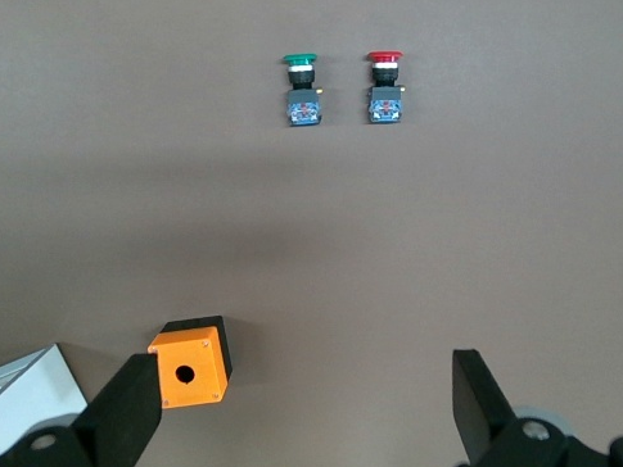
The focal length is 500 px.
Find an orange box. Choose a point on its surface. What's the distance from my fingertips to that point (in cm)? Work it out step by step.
Where the fingertips would meet: at (306, 359), depth ≈ 16.4 cm
Orange box: at (189, 349), depth ≈ 56.5 cm
Forward = object depth − fingertip depth = 56.5 − 16.4 = 40.1 cm
Right of the fingertips ≈ -16.0 cm
Down from the fingertips ≈ 13.5 cm
Total distance = √(forward² + right² + down²) = √(40.1² + (-16.0)² + 13.5²) = 45.2 cm
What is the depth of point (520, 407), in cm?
64.2
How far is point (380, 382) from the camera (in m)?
0.637
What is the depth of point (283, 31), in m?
0.563
